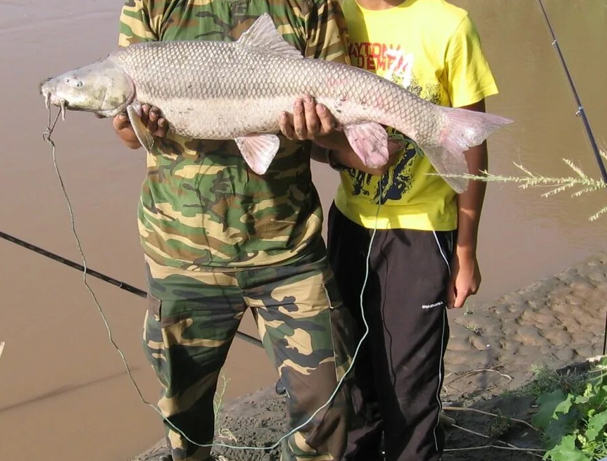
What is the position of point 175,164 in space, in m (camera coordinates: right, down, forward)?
(-0.39, -0.20, 2.86)

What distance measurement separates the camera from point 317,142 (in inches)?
113

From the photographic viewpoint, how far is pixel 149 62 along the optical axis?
2.65 metres

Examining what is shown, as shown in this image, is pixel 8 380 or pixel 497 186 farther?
pixel 497 186

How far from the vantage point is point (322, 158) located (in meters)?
3.06

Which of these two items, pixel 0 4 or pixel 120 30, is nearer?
pixel 120 30

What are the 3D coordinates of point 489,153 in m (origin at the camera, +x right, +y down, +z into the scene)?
(1.33, -0.56, 6.79)

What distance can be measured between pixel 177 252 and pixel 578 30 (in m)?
7.05

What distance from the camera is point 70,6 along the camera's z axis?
951 centimetres

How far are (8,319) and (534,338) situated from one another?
2674 millimetres

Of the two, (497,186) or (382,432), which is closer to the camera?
(382,432)

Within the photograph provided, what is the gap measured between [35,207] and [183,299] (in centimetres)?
328

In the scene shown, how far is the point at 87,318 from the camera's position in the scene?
4.92 m

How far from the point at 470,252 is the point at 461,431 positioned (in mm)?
1069

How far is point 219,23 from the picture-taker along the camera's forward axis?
9.16 ft

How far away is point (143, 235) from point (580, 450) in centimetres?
159

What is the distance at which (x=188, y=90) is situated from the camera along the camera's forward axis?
2.68 meters

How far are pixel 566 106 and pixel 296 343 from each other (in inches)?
203

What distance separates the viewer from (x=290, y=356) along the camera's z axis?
2.97 m

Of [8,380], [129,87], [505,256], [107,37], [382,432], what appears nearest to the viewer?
[129,87]

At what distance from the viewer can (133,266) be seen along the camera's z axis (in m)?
5.32

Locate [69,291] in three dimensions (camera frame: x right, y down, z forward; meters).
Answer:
(-1.28, 0.33, 5.11)

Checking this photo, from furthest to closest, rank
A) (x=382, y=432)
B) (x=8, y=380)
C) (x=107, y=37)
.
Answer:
1. (x=107, y=37)
2. (x=8, y=380)
3. (x=382, y=432)
